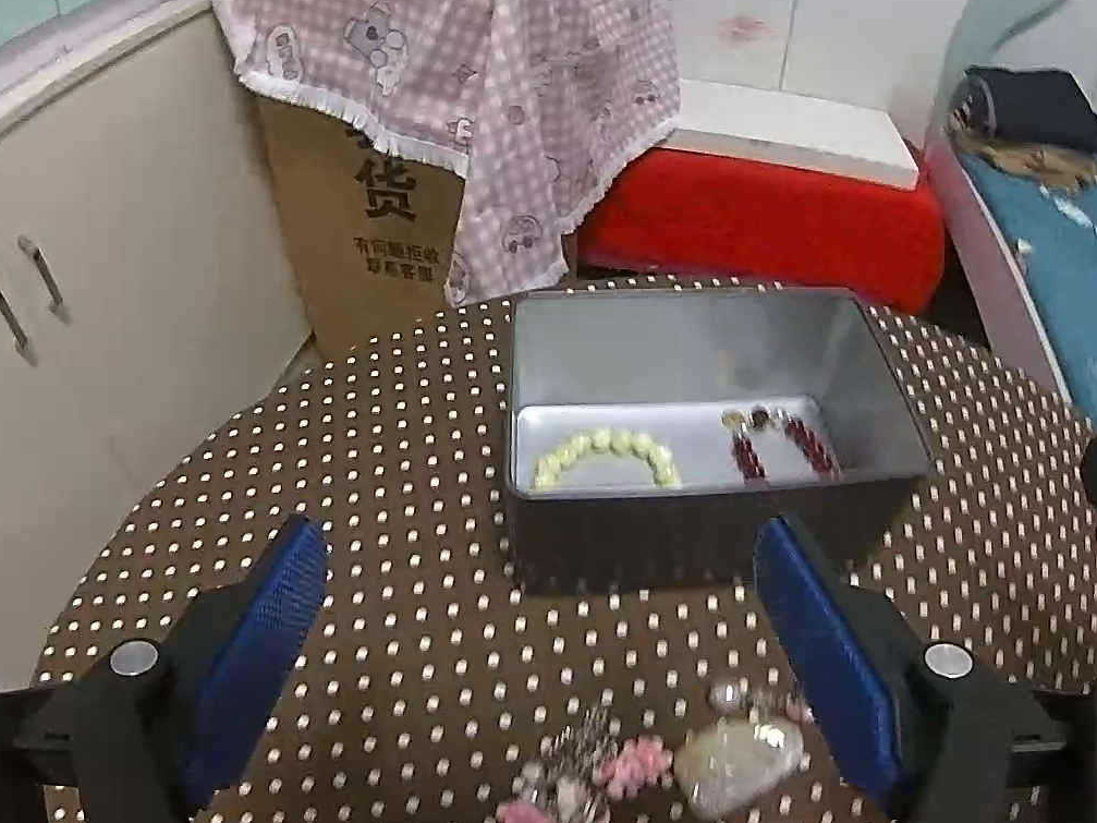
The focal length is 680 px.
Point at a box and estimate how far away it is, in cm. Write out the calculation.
Position in the image: (655, 362)
Edges: (712, 290), (722, 583)
Size in the image = √((722 - 712)² + (583 - 290)²) = 293 px
Actual size ≈ 11.3 cm
Depth = focal length × actual size / size in the image = 680 × 11.3 / 293 = 26.2 cm
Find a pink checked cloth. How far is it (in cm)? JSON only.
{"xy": [479, 13], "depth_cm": 72.2}
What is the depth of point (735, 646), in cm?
22.1
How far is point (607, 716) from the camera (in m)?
0.203
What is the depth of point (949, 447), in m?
0.283
